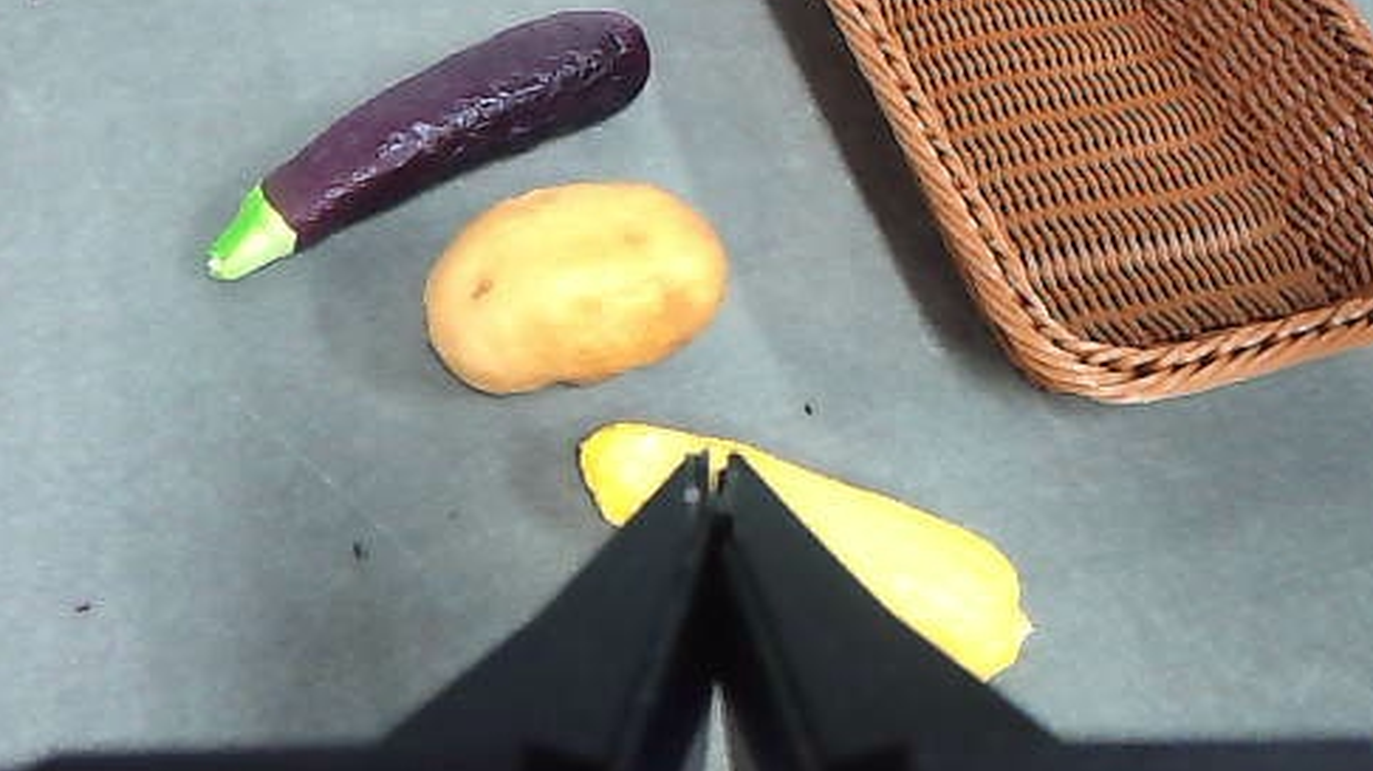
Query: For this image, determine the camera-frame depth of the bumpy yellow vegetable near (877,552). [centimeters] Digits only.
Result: 35.2
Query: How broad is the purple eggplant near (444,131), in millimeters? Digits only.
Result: 37
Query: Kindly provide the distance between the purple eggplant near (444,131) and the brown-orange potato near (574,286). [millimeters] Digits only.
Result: 91
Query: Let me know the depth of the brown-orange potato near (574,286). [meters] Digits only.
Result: 0.379
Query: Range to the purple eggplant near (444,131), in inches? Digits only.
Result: 17.1
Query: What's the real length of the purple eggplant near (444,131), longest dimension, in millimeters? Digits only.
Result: 158
